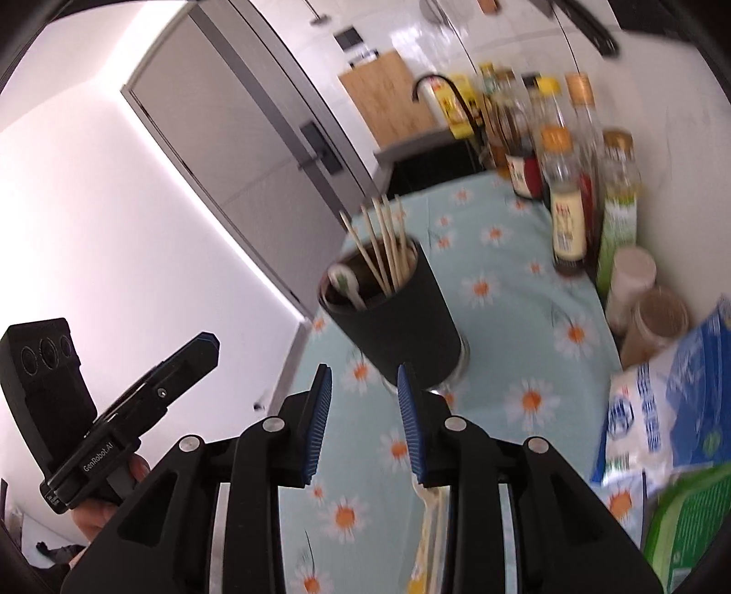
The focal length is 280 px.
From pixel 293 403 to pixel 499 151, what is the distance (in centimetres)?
62.4

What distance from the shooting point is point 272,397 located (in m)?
1.728

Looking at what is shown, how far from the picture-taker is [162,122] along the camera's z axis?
0.994 meters

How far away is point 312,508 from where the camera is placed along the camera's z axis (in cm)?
28.0

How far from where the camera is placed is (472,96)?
74.9cm

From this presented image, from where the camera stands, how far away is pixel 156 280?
116.6 centimetres

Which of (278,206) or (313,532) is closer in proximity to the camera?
(313,532)

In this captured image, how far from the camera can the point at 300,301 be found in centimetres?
194.2

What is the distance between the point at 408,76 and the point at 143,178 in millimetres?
1414

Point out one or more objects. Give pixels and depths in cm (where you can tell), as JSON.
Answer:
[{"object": "blue-white bag", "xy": [663, 411]}, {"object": "green packet", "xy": [685, 526]}, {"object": "cup", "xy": [402, 329], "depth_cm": 25.4}]

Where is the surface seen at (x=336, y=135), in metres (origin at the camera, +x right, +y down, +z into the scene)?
(-0.112, -0.723, 1.050)

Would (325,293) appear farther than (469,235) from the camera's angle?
No

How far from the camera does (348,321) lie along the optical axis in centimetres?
24.3

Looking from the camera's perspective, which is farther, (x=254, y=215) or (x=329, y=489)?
(x=254, y=215)

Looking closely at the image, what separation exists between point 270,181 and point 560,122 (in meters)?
1.331

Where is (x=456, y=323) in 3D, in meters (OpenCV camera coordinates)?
(0.131, 0.028, 0.375)

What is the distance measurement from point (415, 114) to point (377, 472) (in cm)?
112.9

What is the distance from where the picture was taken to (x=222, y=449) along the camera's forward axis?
2.89 inches
